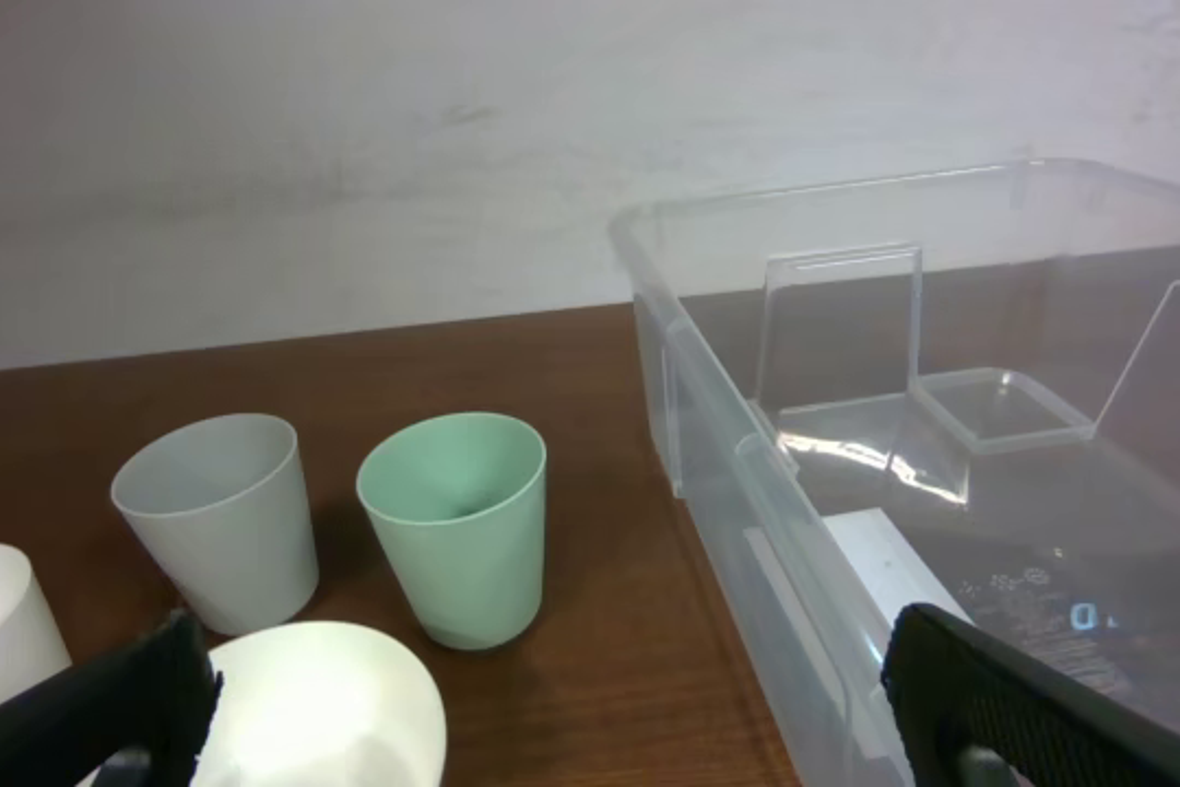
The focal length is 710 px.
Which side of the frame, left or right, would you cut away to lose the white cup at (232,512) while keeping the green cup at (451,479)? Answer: Left.
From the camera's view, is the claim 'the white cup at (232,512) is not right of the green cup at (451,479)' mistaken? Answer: No.
